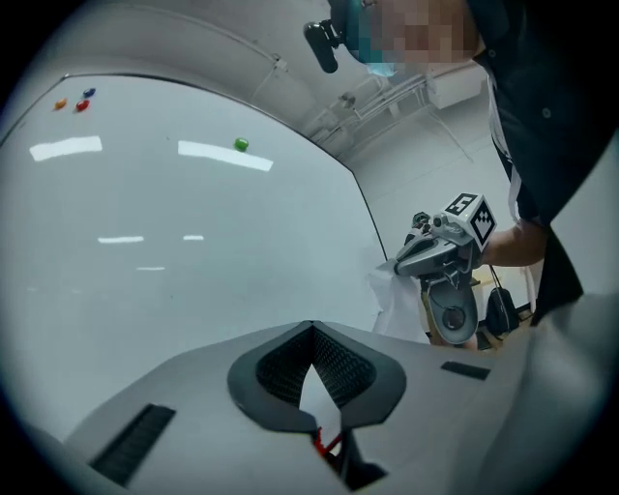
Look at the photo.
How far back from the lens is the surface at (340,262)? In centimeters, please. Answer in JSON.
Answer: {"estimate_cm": 38.4}
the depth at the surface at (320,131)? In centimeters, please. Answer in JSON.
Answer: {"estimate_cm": 178.0}
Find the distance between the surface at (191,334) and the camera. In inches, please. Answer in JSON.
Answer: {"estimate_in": 5.0}
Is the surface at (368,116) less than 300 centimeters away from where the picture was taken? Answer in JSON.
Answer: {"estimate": true}
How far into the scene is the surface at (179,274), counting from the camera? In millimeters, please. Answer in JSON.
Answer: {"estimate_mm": 140}
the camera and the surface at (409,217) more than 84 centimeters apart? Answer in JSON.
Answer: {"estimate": true}
